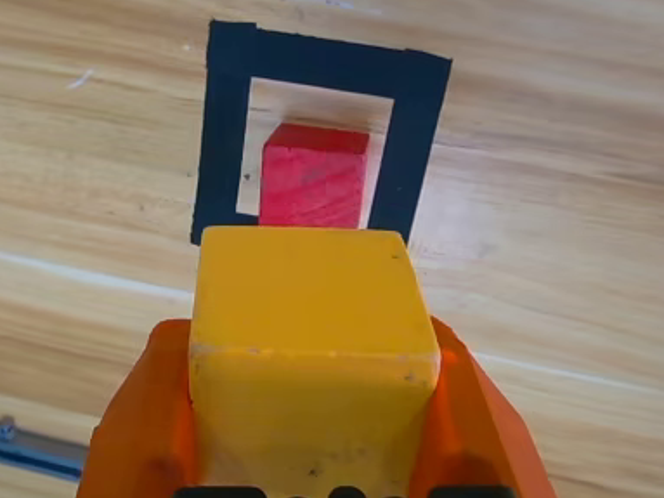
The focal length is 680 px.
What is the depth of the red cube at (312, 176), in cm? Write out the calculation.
Physical span ≈ 4.0 cm
Opposite edges: (262, 173), (364, 180)
Span in pixels = √((364 − 262)² + (180 − 173)²) = 102 px
Distance from the camera = focal length × physical span ÷ span in pixels = 680 × 4.0 ÷ 102 = 26.7 cm
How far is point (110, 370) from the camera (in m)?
0.374
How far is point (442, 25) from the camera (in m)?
0.271
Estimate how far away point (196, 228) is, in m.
0.329
